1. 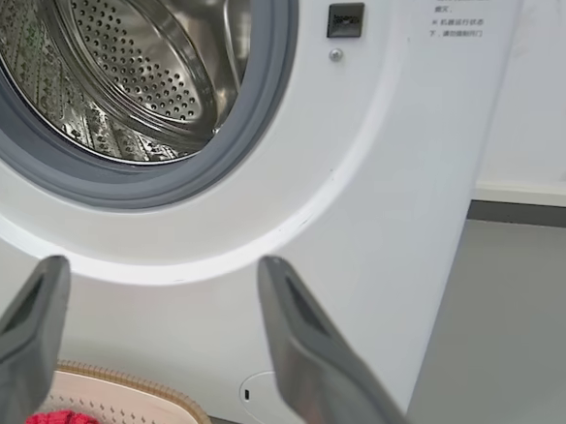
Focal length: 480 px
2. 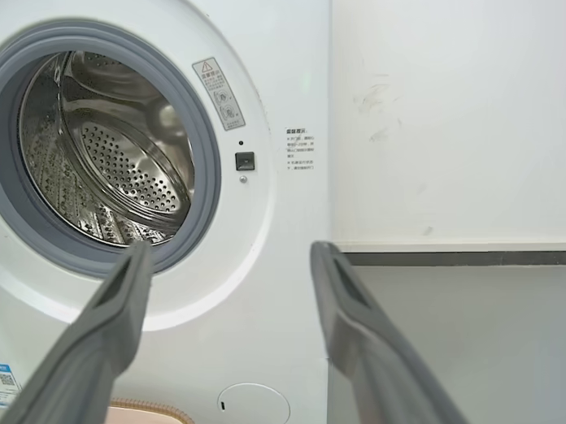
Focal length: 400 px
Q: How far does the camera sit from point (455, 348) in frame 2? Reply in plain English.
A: Close to 88.4 centimeters.
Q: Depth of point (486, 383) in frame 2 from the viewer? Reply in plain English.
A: That's 79.2 centimeters.
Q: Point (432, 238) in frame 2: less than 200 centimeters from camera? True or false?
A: true
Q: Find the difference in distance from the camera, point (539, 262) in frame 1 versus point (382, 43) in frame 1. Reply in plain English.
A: Approximately 61.5 centimeters.
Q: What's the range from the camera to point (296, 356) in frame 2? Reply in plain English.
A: The depth is 56.9 centimeters.
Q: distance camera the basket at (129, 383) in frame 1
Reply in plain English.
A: It's roughly 47.7 centimeters from the lens.
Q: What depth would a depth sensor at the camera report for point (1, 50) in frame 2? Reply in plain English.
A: 44.7 centimeters.
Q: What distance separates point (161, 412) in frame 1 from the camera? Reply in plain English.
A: Close to 47.1 centimeters.
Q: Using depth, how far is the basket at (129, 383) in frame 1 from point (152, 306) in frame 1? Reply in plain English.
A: It comes to 8.7 centimeters.
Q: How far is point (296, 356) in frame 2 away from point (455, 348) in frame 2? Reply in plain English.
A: ~47.0 centimeters
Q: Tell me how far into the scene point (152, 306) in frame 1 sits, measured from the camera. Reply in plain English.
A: Depth: 49.1 centimeters.
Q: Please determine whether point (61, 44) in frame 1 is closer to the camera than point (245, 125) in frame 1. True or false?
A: false
